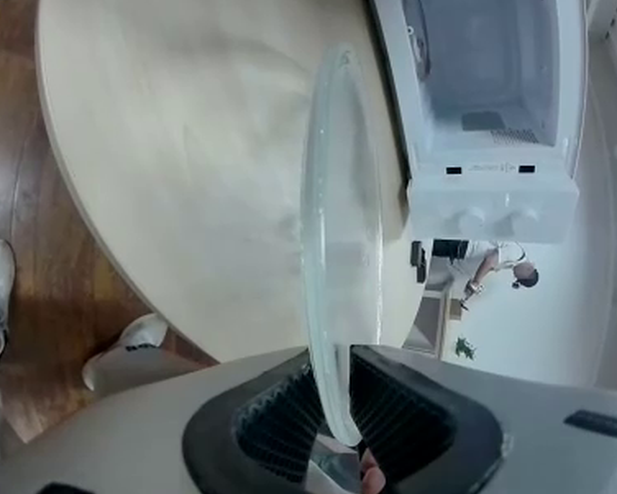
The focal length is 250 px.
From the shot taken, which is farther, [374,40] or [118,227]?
[374,40]

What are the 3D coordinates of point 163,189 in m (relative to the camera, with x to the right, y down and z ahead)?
(-0.060, -0.023, 0.095)

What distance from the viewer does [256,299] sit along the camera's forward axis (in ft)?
0.474

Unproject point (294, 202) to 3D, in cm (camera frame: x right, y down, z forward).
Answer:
(-1.0, -3.0, 16.4)

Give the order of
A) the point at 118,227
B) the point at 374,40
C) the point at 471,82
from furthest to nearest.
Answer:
the point at 471,82 → the point at 374,40 → the point at 118,227

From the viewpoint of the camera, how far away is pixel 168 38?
8.0cm

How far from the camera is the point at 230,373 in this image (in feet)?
0.284

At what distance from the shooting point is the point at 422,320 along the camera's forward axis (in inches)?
105.60

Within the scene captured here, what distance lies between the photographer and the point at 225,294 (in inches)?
4.98

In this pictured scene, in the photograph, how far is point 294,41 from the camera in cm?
14.2

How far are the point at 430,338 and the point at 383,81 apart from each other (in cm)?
296.3

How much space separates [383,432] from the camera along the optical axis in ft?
0.280

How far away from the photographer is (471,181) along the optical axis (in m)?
0.294

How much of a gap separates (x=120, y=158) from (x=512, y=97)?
60.8cm

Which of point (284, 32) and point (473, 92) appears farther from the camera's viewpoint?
point (473, 92)

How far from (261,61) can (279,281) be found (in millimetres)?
136

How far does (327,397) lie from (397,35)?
355 millimetres

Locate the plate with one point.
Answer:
[340, 232]
